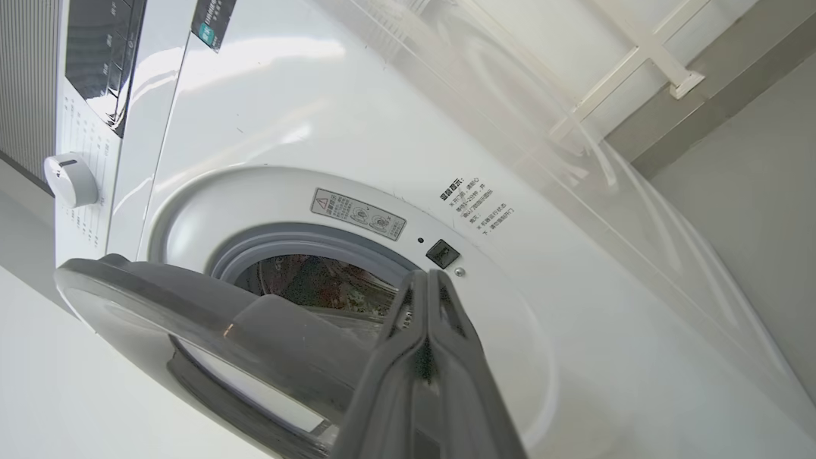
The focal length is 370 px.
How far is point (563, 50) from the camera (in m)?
0.929
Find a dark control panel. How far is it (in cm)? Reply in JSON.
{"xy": [101, 24], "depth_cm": 27.3}
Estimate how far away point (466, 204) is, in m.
0.260
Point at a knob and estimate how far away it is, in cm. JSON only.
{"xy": [70, 175], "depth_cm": 34.8}
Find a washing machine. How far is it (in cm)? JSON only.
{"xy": [295, 101], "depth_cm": 25.5}
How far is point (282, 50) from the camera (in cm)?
23.9
